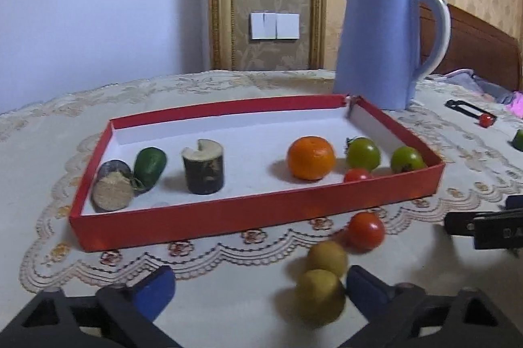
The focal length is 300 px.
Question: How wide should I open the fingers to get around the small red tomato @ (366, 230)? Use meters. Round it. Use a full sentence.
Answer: The small red tomato @ (366, 230) is roughly 0.03 meters across.

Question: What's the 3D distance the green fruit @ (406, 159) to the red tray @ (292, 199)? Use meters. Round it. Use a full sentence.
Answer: The distance of the green fruit @ (406, 159) from the red tray @ (292, 199) is about 0.12 meters.

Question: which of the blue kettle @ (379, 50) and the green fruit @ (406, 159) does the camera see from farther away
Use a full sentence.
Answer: Between the blue kettle @ (379, 50) and the green fruit @ (406, 159), the greater distance from the camera belongs to the blue kettle.

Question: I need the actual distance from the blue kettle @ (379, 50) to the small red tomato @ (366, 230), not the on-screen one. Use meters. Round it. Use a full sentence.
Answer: The 3D distance between the blue kettle @ (379, 50) and the small red tomato @ (366, 230) comes to 0.36 meters.

